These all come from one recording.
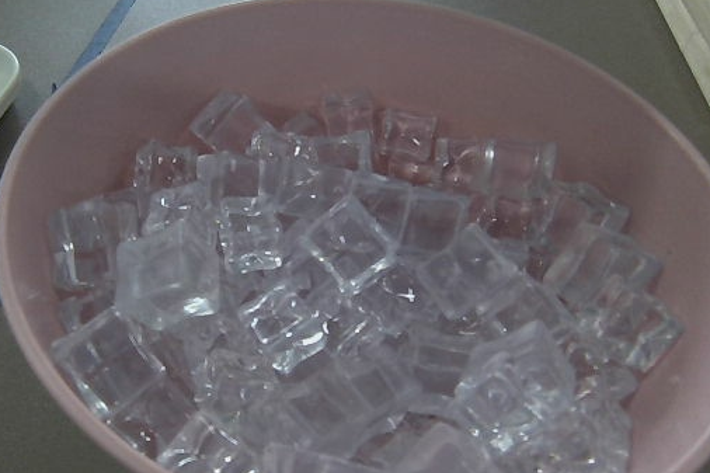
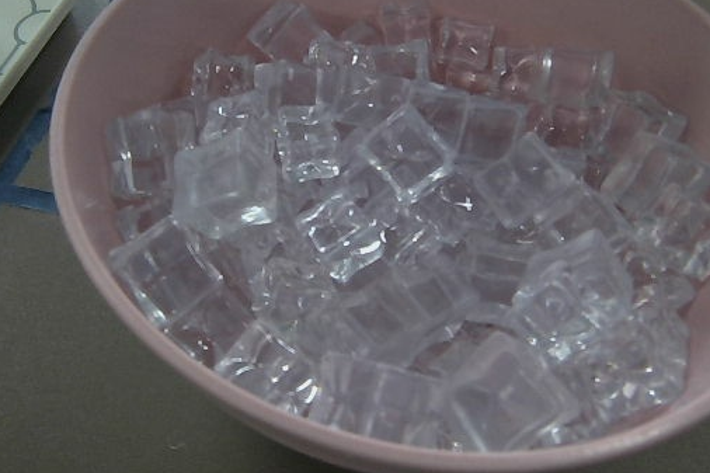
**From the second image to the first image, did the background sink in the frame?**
yes

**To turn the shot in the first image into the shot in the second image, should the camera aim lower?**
yes

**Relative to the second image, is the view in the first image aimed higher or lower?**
higher

